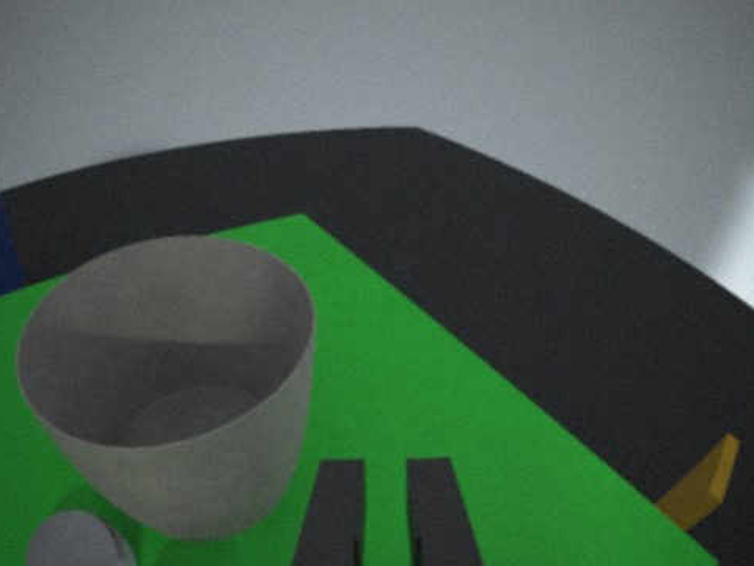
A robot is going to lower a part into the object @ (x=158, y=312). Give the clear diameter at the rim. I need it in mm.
189 mm
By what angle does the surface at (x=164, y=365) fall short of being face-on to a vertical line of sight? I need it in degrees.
80°
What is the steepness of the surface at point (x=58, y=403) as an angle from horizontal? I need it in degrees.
86°
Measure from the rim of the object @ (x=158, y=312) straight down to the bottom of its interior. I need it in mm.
153 mm
